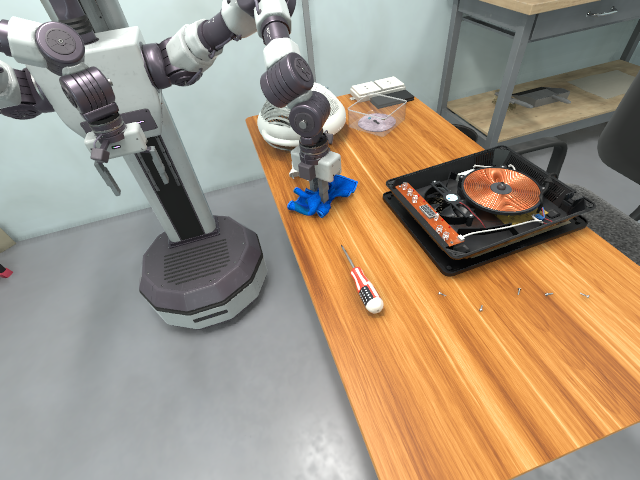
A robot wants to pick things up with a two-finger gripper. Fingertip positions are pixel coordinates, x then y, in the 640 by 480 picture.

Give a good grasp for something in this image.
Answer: [[352, 297], [377, 287]]

